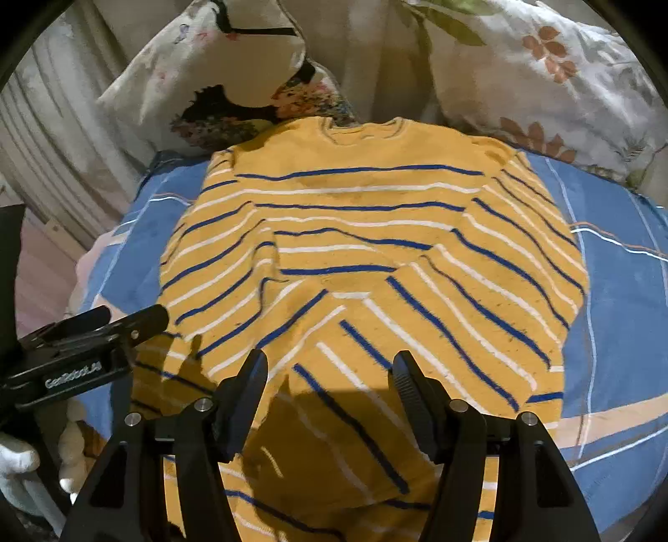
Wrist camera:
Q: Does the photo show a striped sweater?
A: Yes
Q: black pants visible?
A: No
